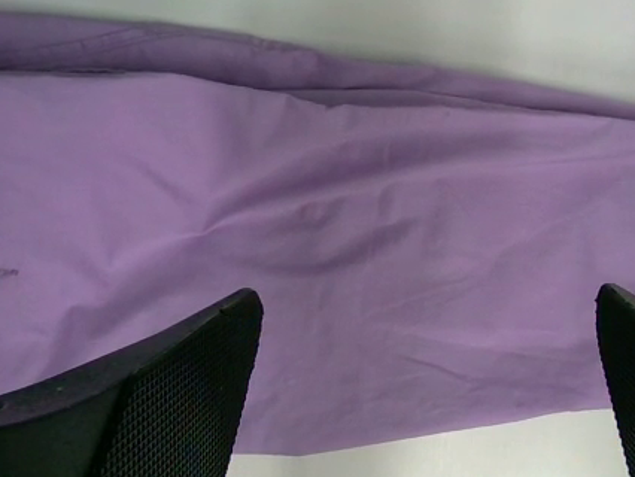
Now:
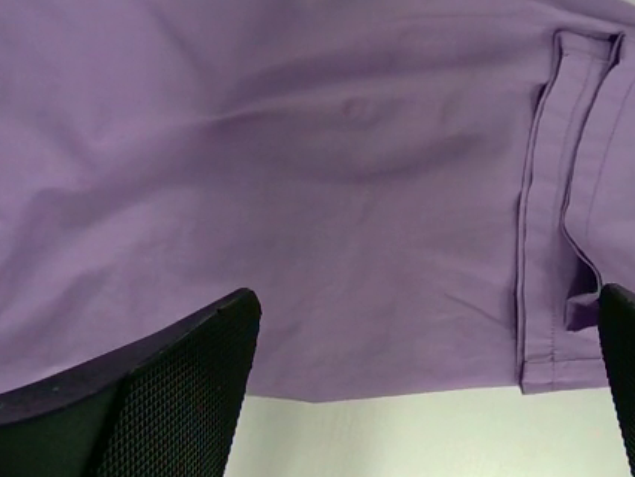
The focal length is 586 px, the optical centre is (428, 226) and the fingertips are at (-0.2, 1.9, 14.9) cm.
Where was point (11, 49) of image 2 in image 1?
[38, 210]
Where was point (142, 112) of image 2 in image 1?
[141, 239]
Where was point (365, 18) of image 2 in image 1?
[305, 145]
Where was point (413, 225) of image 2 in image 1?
[369, 302]
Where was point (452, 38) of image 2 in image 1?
[380, 147]
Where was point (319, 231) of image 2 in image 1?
[288, 316]
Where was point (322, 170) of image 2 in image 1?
[286, 265]
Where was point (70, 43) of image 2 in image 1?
[81, 198]
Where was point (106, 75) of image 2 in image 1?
[110, 216]
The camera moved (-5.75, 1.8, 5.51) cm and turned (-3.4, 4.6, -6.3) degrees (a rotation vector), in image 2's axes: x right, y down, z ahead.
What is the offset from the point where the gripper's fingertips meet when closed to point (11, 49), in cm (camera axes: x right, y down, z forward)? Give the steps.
Match in image 1: (38, 210)
Lens distortion: small
Without the rotation = (38, 210) rotated by (3.4, -4.6, 6.3) degrees = (-30, 125)
Parallax in y = 125 - 49 = 76 px
Pixels from centre = 125 - 226 = -101 px
Depth = (focal length · move down - pixels from centre · move ahead) / parallax = (586 · 1.8 - (-101) · 5.51) / 76 = (1054.8 - (-556.51)) / 76 = 1611.31 / 76 = 21.2 cm
Right of the camera ≈ -15.3 cm
Down from the camera ≈ -6.5 cm
Offset = (right, down, depth) - fingertips = (-15.3, -6.5, 21.2) - (-0.2, 1.9, 14.9) = (-15.1, -8.4, 6.3) cm
Is that point where the fingertips would close? no
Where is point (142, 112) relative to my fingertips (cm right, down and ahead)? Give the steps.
Match in image 1: (141, 239)
Lens distortion: small
Without the rotation = (141, 239) rotated by (3.4, -4.6, 6.3) degrees = (82, 168)
Parallax in x = 82 - 142 = -60 px
Pixels from centre = 82 - 428 = -346 px
Depth = (focal length · move right - pixels from centre · move ahead) / parallax = (586 · (-5.75) - (-346) · 5.51) / (-60) = (-3369.5 - (-1906.46)) / (-60) = -1463.04 / (-60) = 24.4 cm
Right of the camera ≈ -12.0 cm
Down from the camera ≈ -4.8 cm
Offset = (right, down, depth) - fingertips = (-12.0, -4.8, 24.4) - (-0.2, 1.9, 14.9) = (-11.8, -6.7, 9.5) cm
Is that point where the fingertips would close? no
